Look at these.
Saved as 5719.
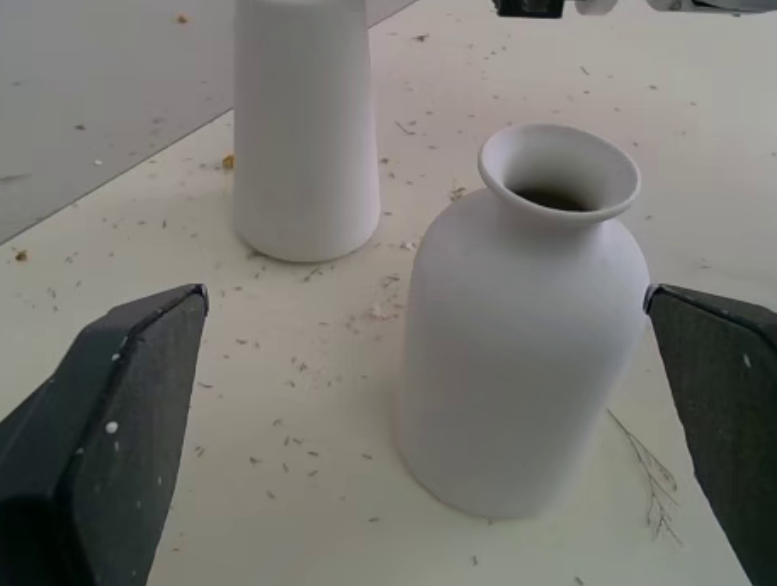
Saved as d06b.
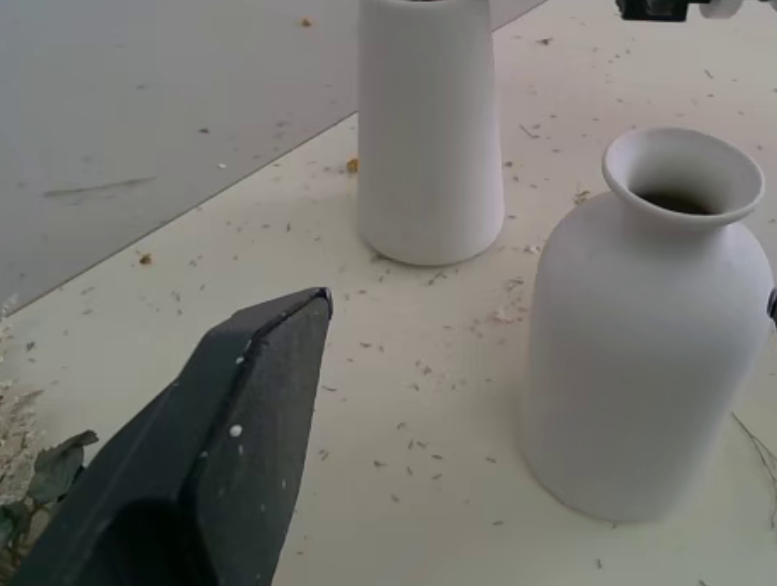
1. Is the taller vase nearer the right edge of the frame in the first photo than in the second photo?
no
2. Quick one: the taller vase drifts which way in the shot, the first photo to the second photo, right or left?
right
